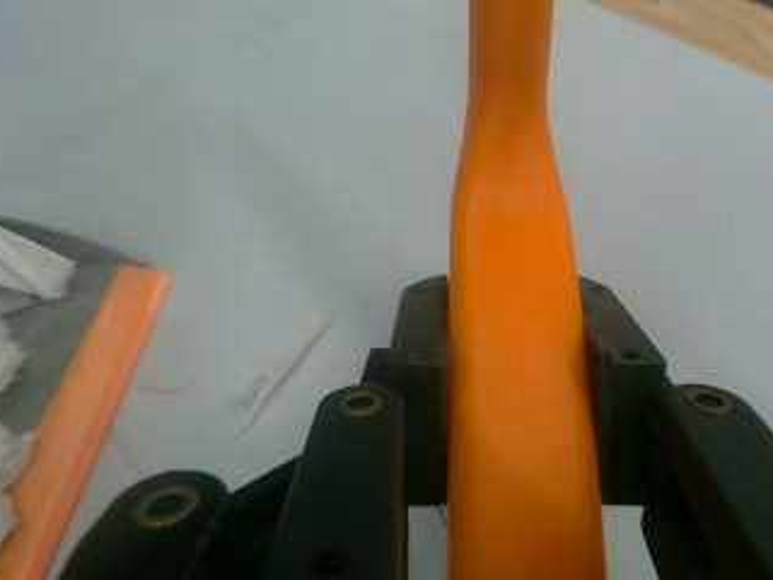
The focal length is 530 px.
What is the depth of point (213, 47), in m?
0.264
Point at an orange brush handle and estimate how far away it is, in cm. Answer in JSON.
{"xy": [525, 501], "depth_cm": 7.2}
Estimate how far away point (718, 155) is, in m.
0.223
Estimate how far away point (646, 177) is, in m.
0.216
